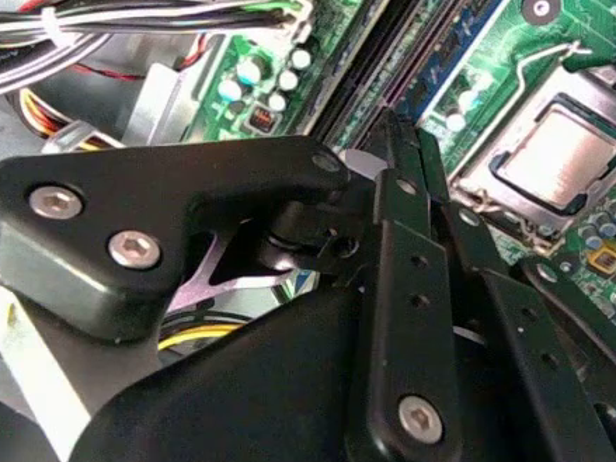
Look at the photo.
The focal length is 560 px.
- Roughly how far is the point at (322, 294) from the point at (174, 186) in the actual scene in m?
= 0.029
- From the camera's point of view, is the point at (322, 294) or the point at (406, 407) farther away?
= point at (322, 294)
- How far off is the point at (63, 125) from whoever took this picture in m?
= 0.196
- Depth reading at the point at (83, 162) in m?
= 0.087
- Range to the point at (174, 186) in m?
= 0.092
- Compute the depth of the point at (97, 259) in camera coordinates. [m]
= 0.074
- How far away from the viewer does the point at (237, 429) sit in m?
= 0.065
